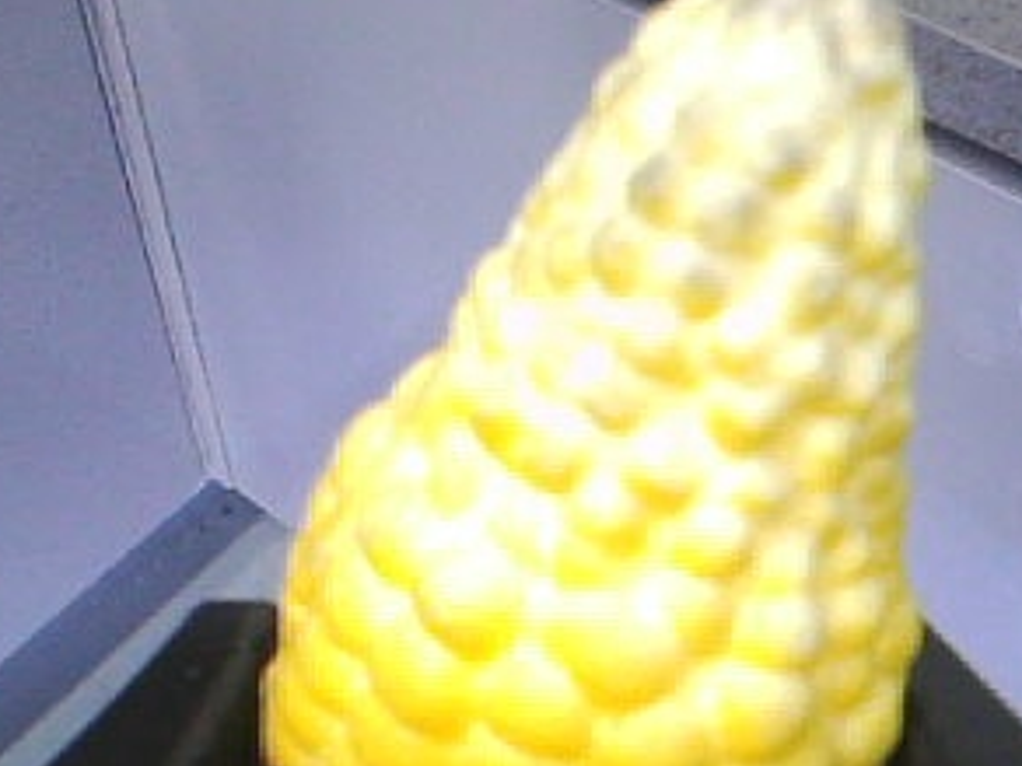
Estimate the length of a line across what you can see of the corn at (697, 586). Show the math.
Real size ≈ 3.7 cm
Edge pixels: (301, 538), (916, 613)
Size in the image = sqrt((916 - 301)^2 + (613 - 538)^2) = 620 px
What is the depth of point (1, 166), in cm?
102.1
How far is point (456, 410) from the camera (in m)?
0.097
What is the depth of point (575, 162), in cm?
9.6
